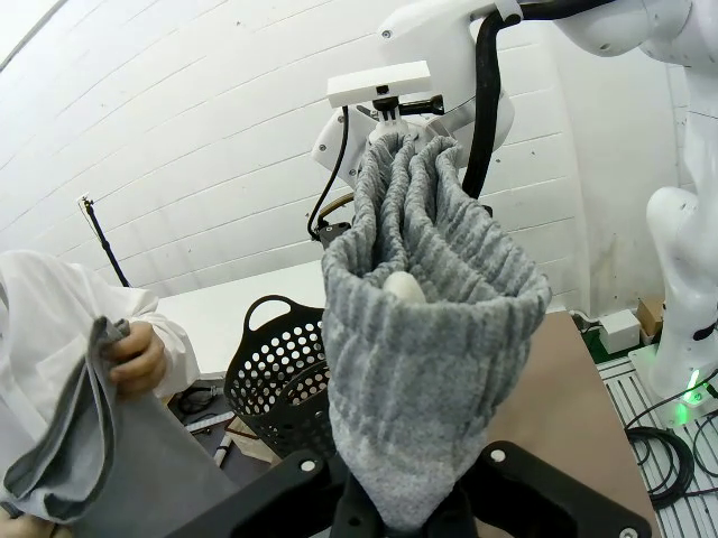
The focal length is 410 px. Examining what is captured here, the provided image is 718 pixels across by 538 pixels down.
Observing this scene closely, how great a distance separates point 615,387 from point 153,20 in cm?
216.7

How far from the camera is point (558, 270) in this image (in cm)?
176.1

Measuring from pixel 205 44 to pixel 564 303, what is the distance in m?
2.078

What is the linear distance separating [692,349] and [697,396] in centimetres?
10.6

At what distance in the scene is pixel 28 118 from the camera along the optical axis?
5.496 feet

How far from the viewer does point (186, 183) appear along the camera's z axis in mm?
1778

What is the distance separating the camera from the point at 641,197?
1.508 metres

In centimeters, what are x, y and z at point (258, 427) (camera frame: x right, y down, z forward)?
(-13.1, 20.5, 50.5)

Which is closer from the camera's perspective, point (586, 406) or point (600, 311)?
point (586, 406)

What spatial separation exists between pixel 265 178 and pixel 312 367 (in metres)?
1.233

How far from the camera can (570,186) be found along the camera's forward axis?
1.579 meters

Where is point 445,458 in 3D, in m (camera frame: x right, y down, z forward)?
(0.018, 0.038, 0.076)

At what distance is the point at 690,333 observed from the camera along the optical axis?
539 millimetres

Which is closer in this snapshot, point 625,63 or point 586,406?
point 586,406

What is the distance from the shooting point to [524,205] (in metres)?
1.662

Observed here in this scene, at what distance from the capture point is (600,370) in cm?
75.2

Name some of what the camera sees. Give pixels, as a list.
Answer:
- ribbed waistband (433, 336)

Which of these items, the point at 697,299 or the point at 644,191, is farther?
the point at 644,191
